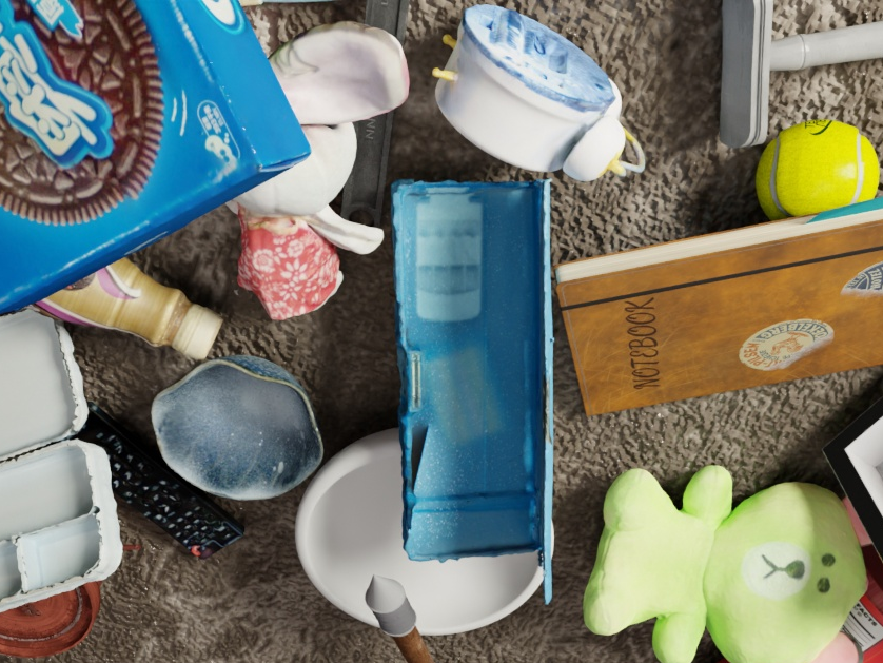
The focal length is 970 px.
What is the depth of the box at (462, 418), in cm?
54.6
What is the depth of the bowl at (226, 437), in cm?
64.4
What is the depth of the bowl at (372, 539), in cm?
68.3
